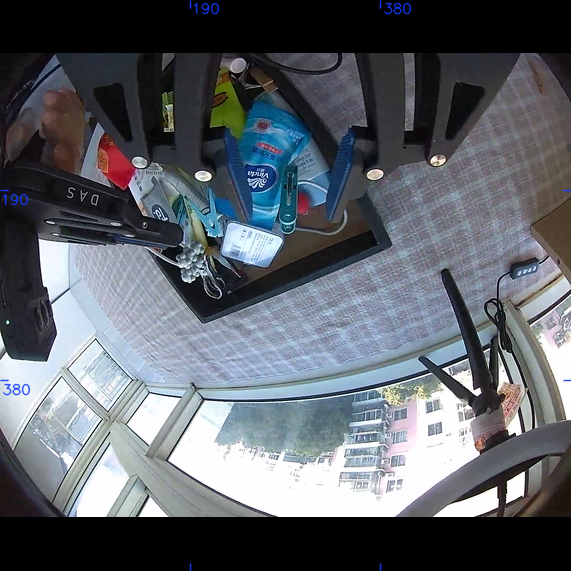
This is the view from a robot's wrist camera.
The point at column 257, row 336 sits 35.8 cm from the camera.
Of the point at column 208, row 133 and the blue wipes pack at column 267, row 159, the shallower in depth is the point at column 208, row 133.
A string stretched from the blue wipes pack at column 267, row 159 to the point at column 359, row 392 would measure 41.6 cm.
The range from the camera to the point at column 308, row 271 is 24.9 cm.
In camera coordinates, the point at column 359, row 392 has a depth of 36.6 cm.
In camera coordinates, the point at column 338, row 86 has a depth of 16.0 cm.
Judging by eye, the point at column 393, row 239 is 22.6 cm from the camera.
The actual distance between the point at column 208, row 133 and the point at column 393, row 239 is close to 22.0 cm.
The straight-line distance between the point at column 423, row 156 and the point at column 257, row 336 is 34.7 cm.
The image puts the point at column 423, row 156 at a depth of 6.5 cm.
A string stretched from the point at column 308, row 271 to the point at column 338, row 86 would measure 21.1 cm.
